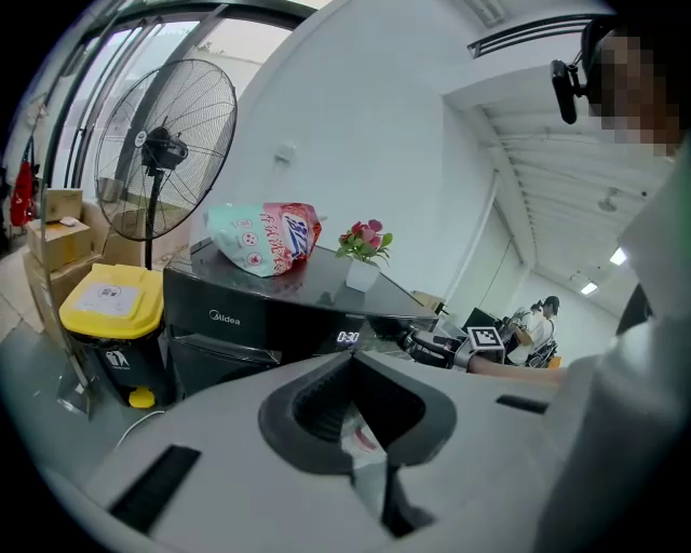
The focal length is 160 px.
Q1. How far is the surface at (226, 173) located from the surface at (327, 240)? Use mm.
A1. around 697 millimeters

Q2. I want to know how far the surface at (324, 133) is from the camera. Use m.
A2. around 0.749 meters

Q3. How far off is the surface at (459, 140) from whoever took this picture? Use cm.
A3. around 104.8 centimeters

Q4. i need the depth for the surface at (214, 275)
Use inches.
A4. around 7.6 inches

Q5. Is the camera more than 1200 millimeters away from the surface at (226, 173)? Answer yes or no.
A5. no

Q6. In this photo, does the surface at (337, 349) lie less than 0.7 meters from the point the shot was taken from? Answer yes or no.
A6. yes

